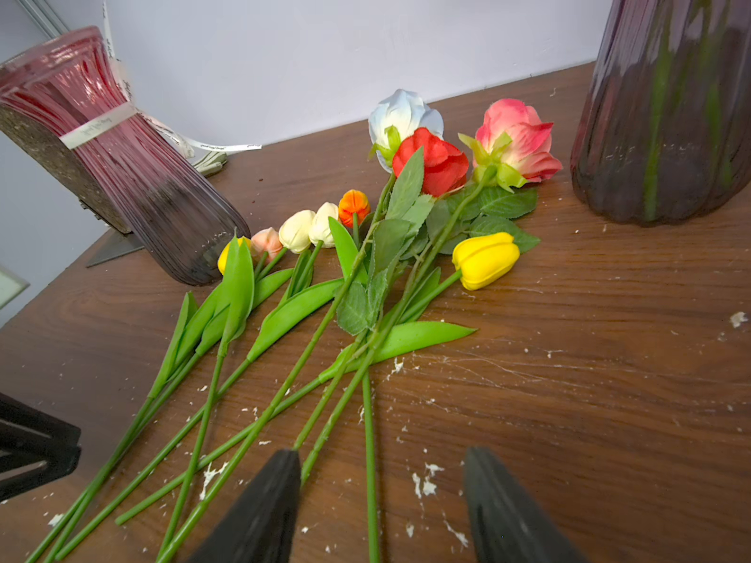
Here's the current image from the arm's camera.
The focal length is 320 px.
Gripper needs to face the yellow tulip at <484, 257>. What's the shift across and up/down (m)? Right by 0.08 m and up by 0.01 m
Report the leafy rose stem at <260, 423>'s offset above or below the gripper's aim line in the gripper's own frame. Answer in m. Down by 0.09 m
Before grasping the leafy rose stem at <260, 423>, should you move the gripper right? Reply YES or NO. NO
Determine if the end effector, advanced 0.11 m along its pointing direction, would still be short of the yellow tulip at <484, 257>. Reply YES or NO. YES
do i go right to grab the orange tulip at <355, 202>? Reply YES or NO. NO
